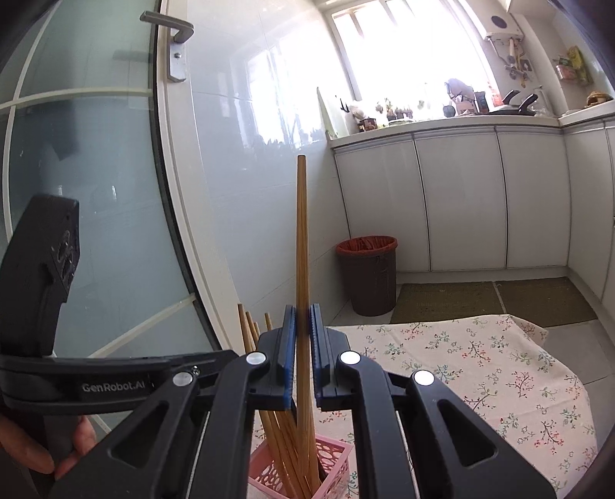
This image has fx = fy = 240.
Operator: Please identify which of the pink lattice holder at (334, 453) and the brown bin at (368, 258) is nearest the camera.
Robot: The pink lattice holder, it seems.
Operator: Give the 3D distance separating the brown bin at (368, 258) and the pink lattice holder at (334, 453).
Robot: They're about 30.0 inches apart.
